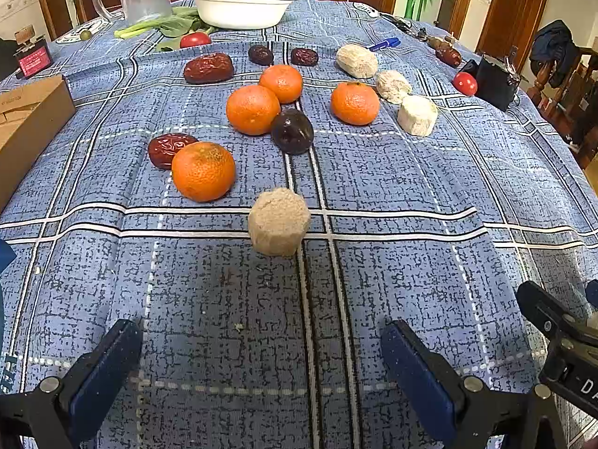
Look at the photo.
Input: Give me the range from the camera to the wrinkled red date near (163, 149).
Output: 151 mm
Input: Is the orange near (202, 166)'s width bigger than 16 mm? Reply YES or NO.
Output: YES
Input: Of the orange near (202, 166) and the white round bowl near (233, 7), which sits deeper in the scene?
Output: the white round bowl
